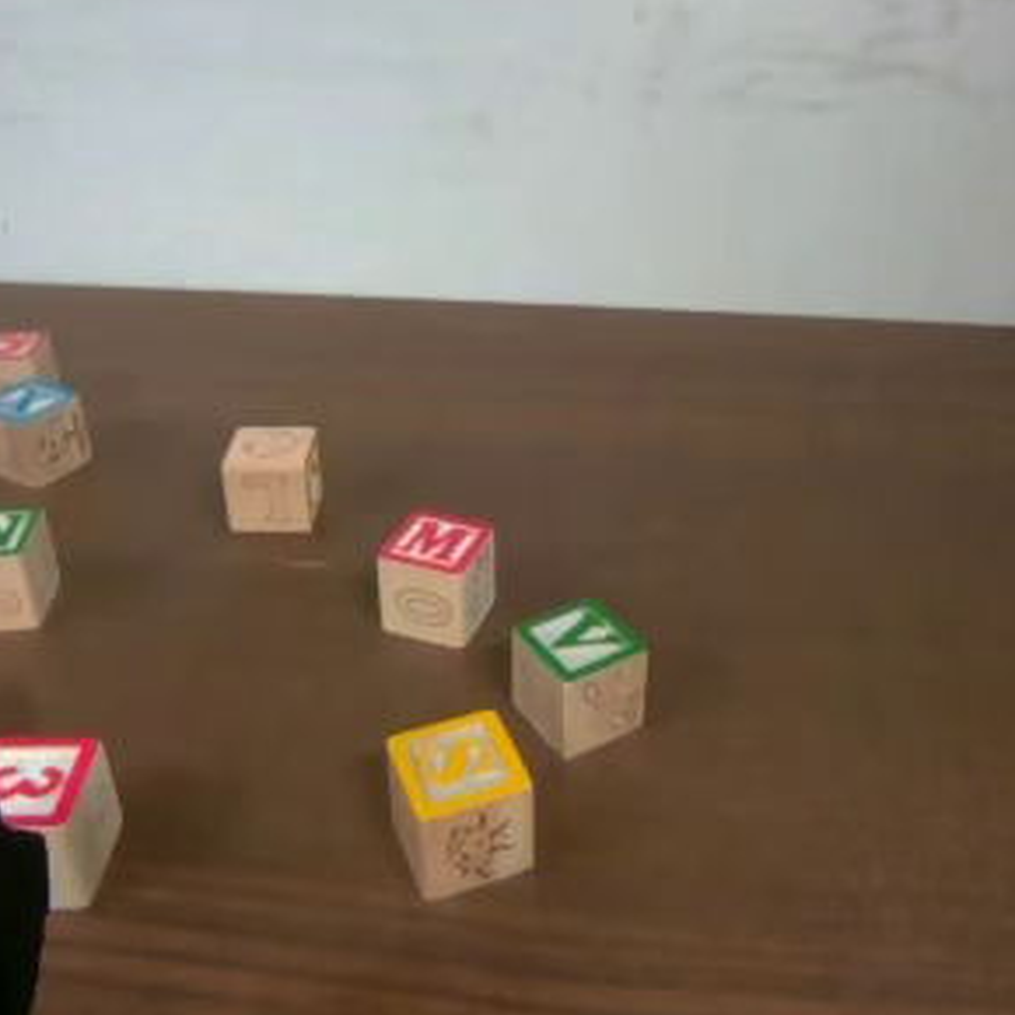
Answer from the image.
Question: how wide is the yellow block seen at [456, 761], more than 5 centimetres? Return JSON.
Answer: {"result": false}

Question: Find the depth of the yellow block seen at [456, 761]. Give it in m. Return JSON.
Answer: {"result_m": 0.290}

